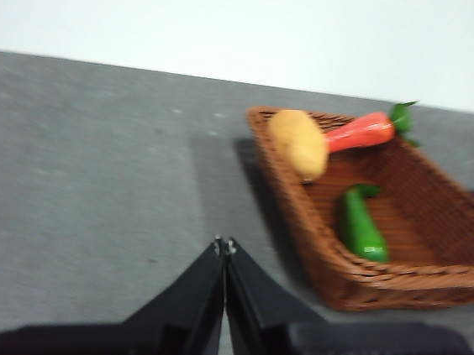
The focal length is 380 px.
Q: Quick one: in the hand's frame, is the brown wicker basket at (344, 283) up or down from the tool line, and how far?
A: It's 8.8 centimetres down in the gripper's frame.
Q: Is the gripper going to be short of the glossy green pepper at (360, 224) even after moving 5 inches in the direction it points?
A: Yes.
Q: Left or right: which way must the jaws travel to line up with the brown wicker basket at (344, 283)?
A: The answer is right.
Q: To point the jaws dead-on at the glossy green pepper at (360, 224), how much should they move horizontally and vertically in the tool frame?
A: You'd move 11.6 centimetres to the right and 8.3 centimetres down.
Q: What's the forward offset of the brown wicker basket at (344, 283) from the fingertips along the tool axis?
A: Roughly 10.1 centimetres ahead of the tips.
